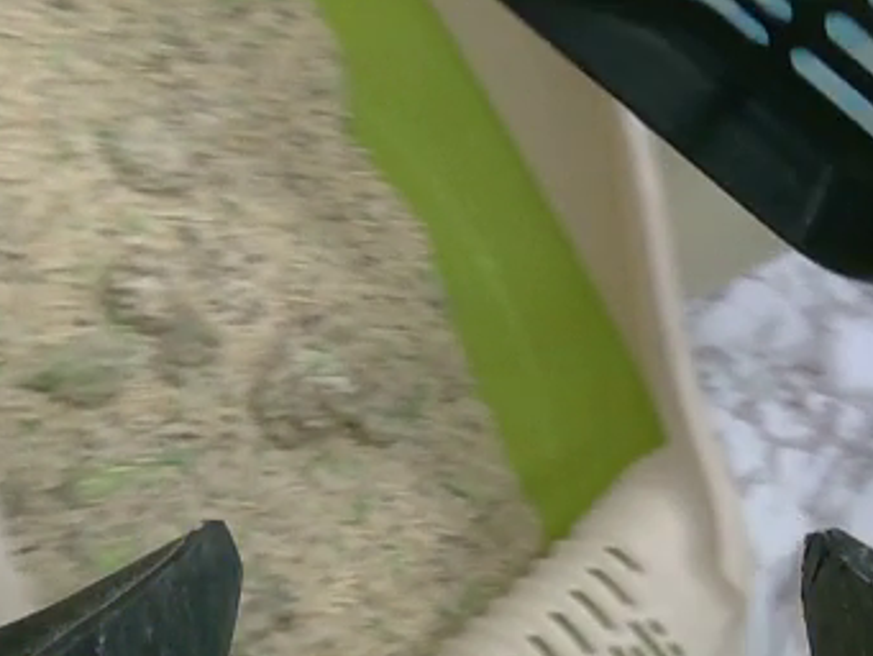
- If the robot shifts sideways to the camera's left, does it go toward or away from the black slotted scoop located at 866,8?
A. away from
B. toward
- A. away from
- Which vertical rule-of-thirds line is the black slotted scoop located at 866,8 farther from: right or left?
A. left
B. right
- A. left
